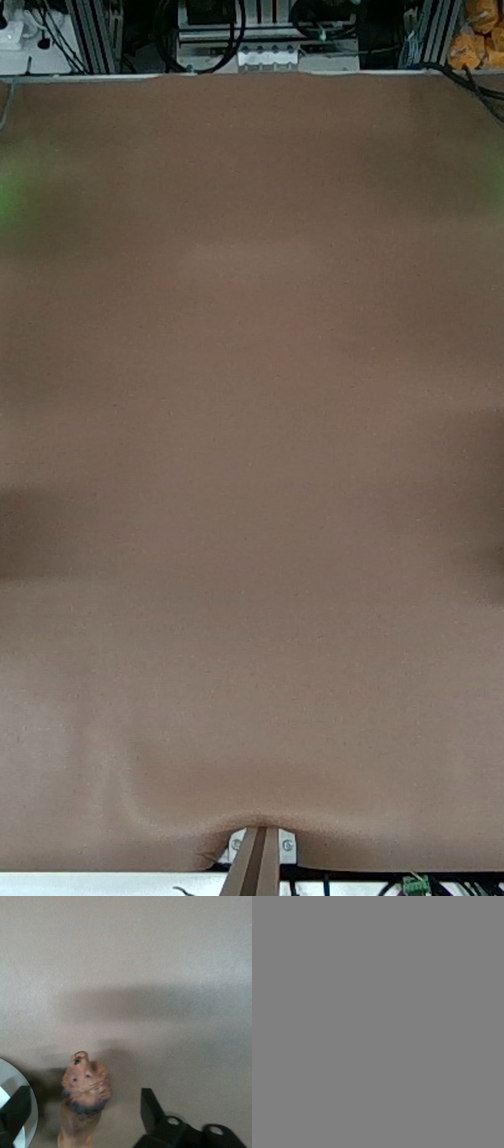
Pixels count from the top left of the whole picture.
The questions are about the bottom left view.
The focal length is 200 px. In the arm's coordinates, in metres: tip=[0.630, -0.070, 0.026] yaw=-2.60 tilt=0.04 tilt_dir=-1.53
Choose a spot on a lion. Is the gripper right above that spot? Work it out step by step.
Lion: at (84, 1095)
Where the gripper would land: (85, 1101)
Offset right in the image ≈ 0.002 m
Offset up in the image ≈ 0.023 m
Image right, in the arm's axes = (cos(yaw), sin(yaw)) = (cos(-2.60), sin(-2.60)) = (-0.857, -0.516)
Image up, in the arm's axes = (-sin(yaw), cos(yaw)) = (0.516, -0.857)
Move = offset right × image right + offset up × image up = 0.002 × (-0.857, -0.516) + 0.023 × (0.516, -0.857) = (0.010, -0.021) m
Target = tip + move = (0.630, -0.070) + (0.010, -0.021) = (0.640, -0.091) m
Length of the move = √(0.010² + (-0.021)²) = 0.023 m
Lined up (within 0.02 m)? 0.023 ≥ 0.02, so no
